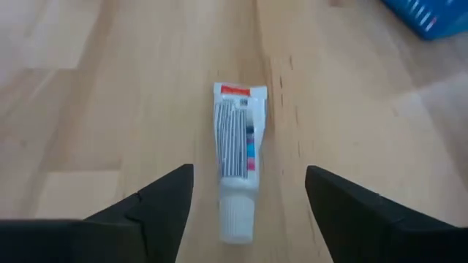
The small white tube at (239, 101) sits 5.8 cm from the gripper's fingertips.
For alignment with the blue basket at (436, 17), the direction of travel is right.
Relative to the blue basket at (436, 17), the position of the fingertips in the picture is lower.
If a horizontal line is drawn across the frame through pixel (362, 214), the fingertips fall above it.
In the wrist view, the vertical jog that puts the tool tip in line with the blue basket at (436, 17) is 7.5 cm up.
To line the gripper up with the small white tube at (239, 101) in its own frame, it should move 0.6 cm left and 2.1 cm up.
